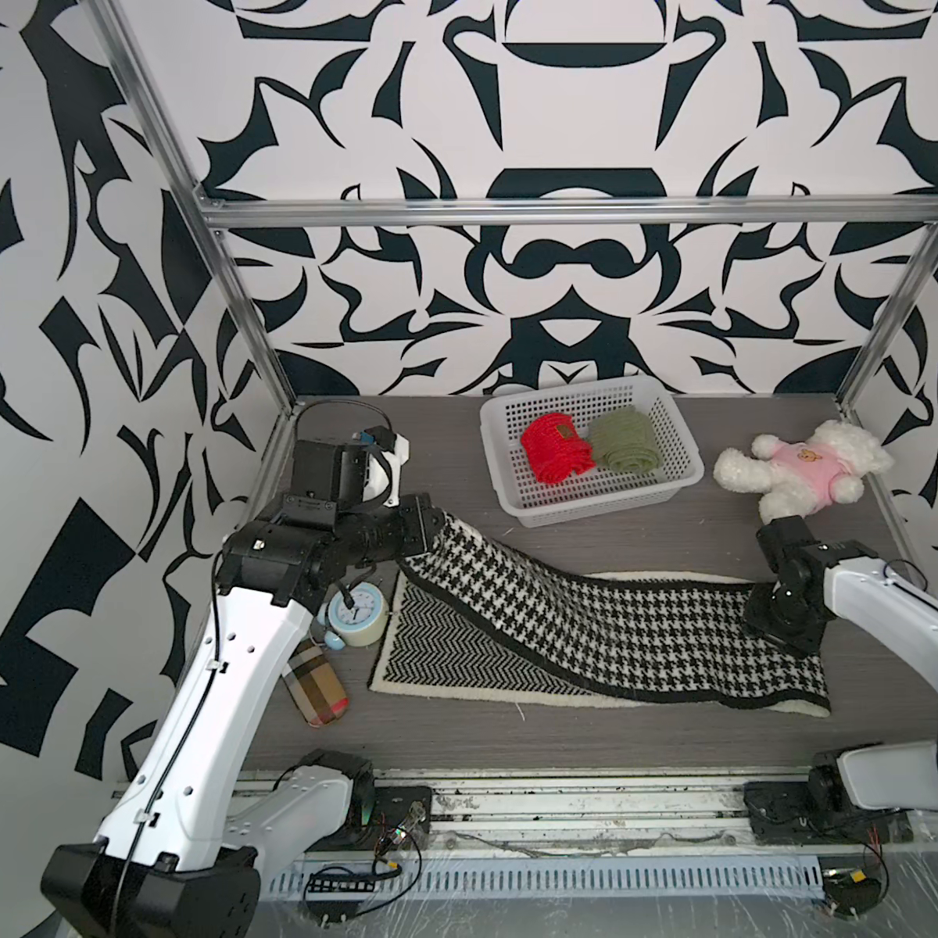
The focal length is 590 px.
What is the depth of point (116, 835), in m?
0.375
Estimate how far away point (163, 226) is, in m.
0.876
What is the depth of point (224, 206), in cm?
92.7
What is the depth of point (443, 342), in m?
1.160
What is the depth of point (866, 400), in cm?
123.8
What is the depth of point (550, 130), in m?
0.865
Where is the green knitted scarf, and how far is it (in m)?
(625, 440), 1.061 m
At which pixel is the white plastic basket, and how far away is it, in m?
(600, 489), 1.077 m
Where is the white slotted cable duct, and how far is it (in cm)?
(726, 874), 72.3 cm
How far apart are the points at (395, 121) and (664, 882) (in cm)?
106.7
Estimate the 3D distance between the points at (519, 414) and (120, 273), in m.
0.625
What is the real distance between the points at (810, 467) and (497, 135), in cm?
72.7
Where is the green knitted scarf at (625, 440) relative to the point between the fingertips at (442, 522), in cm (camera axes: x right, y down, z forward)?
27.1, -11.1, 33.1
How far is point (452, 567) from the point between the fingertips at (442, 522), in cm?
6.6
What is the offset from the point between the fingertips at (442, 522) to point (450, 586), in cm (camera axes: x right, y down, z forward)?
0.6, 8.6, 3.2
